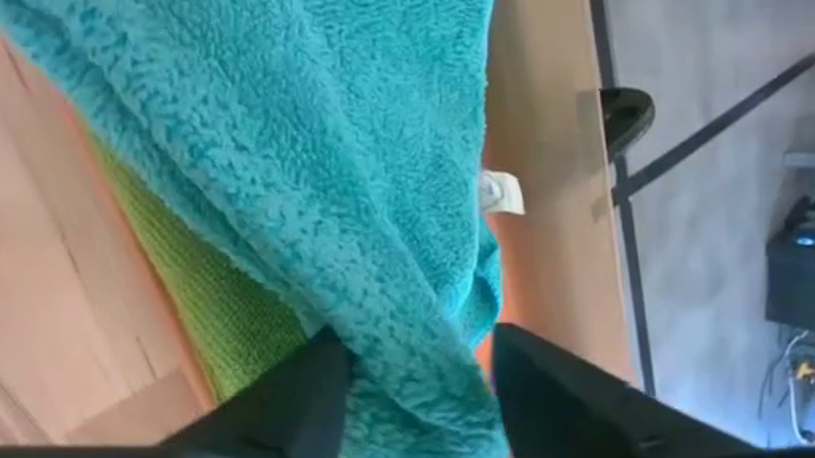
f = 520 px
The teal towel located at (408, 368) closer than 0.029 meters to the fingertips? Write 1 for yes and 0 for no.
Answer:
1
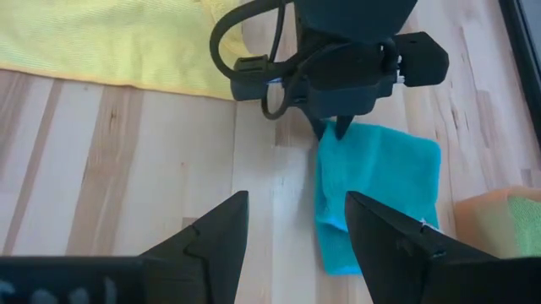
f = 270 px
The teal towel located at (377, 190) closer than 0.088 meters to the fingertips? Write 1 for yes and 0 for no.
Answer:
0
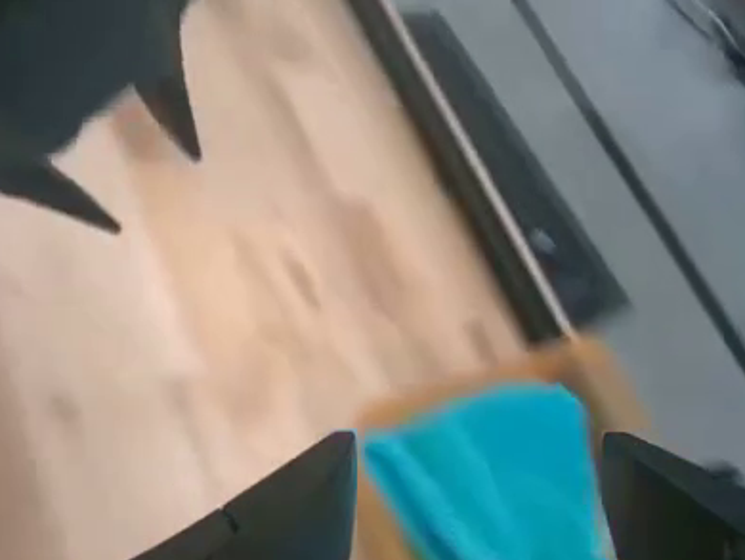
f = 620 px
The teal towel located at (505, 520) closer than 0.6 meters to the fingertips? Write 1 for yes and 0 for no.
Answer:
1
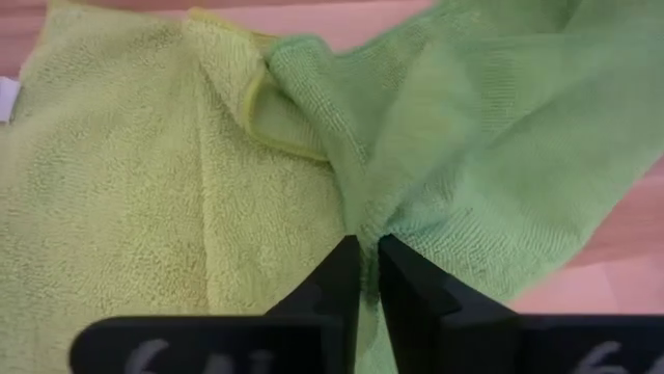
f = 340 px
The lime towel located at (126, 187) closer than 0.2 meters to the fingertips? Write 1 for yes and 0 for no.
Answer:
1
